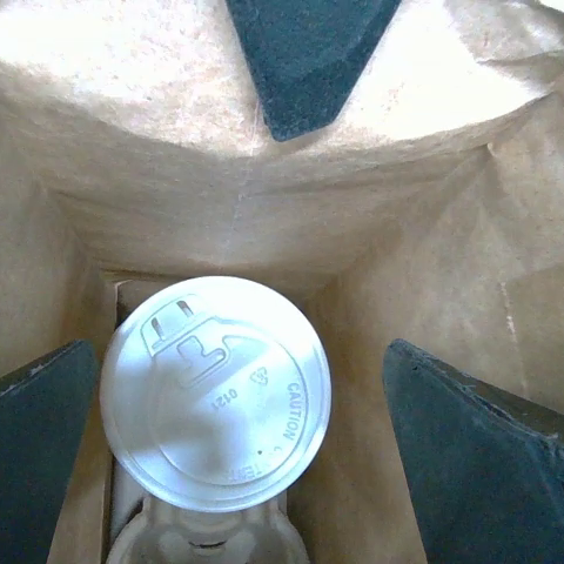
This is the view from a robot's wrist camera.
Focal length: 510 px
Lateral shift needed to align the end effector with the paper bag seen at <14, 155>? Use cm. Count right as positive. -6
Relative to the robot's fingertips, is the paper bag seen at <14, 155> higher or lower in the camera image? higher
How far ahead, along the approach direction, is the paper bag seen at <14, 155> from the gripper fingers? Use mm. 25
